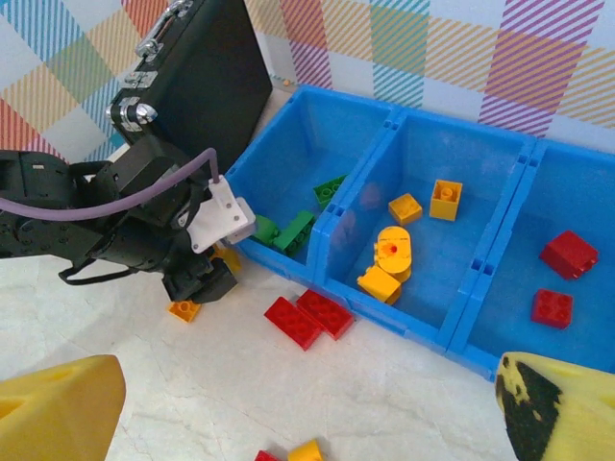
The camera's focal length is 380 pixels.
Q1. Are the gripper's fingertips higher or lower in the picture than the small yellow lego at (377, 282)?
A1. Lower.

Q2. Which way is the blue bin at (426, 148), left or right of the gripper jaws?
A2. Right.

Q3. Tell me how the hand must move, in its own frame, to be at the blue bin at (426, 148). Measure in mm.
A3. Right 153 millimetres, down 44 millimetres and forward 409 millimetres.

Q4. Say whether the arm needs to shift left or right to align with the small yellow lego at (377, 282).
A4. Right.

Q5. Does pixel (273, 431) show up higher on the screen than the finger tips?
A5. No.

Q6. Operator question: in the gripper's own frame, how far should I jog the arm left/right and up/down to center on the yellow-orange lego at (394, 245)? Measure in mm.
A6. Right 106 millimetres and down 142 millimetres.

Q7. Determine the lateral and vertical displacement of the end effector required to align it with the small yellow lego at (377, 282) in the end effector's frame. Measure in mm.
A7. Right 81 millimetres and down 169 millimetres.

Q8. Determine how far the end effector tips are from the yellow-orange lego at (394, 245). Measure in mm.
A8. About 375 millimetres.

